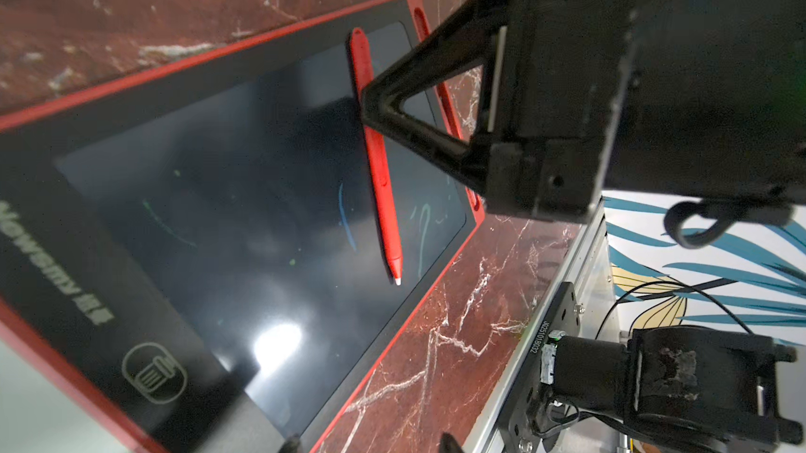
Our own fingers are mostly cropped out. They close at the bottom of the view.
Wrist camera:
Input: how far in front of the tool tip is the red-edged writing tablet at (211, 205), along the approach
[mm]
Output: 46
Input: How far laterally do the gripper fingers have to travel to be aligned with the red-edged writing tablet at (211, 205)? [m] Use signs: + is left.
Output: 0.055
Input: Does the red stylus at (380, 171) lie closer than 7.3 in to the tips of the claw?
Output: Yes
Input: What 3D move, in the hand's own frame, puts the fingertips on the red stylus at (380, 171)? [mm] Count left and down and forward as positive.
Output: -6, -55, 106
